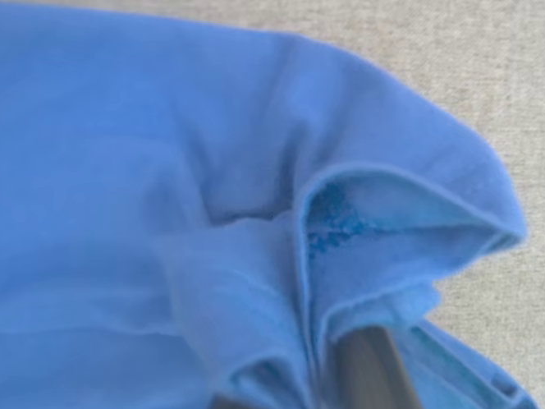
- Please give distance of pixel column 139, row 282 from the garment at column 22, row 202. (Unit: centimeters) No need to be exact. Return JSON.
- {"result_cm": 4}
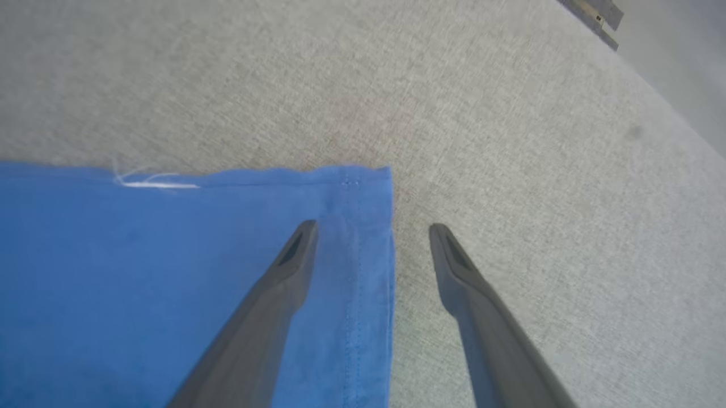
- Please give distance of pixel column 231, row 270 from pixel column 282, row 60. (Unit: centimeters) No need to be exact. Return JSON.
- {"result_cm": 9}
